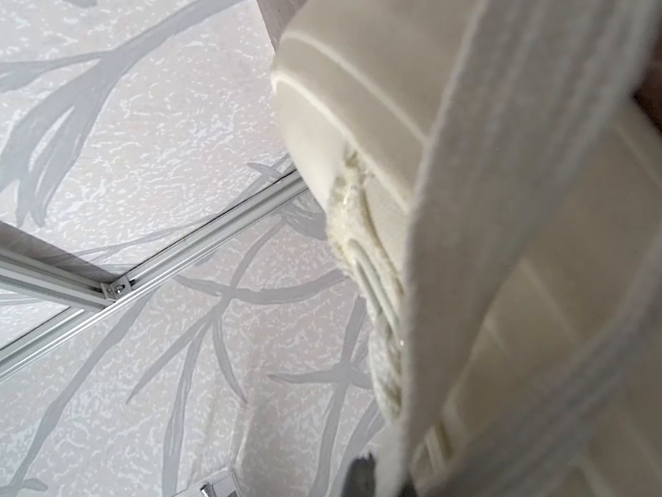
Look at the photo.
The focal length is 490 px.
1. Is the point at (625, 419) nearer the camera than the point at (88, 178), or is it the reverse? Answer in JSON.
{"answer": "point at (625, 419)"}
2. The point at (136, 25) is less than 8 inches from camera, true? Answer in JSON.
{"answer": false}
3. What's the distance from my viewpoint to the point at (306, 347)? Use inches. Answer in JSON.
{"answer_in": 31.6}
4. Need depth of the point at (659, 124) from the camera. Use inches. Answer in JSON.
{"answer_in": 3.0}
